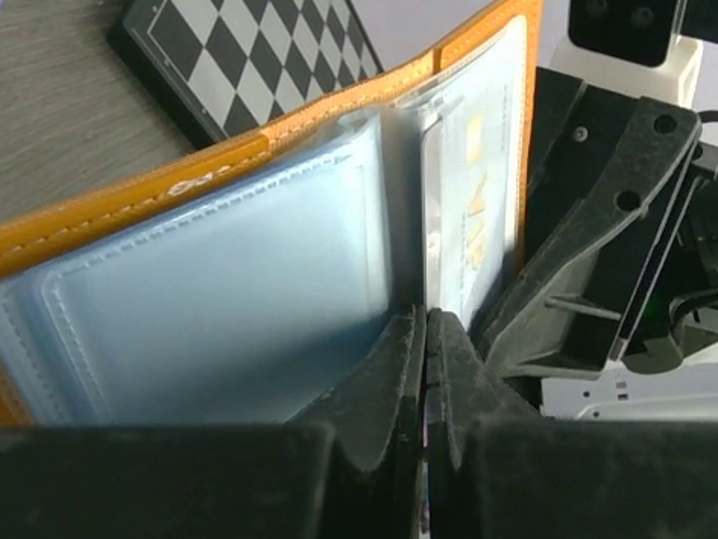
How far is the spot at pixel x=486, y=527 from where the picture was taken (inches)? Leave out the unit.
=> 1.2
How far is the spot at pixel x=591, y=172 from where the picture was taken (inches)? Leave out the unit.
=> 8.9
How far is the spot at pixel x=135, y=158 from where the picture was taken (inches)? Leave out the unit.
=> 14.3
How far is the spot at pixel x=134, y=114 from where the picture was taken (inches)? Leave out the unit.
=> 14.5
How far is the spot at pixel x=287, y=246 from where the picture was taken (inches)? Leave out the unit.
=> 4.5
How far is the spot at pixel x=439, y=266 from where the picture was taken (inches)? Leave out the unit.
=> 5.9
